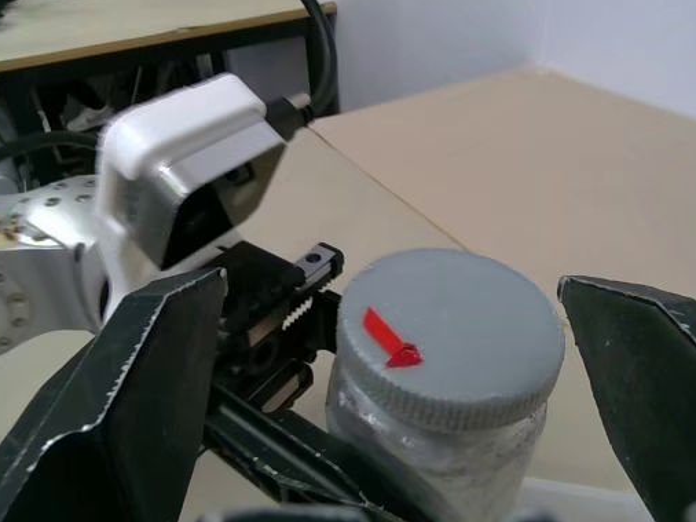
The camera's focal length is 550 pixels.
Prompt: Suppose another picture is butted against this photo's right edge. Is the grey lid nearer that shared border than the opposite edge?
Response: Yes.

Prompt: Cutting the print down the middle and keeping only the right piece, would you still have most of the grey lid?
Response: Yes.

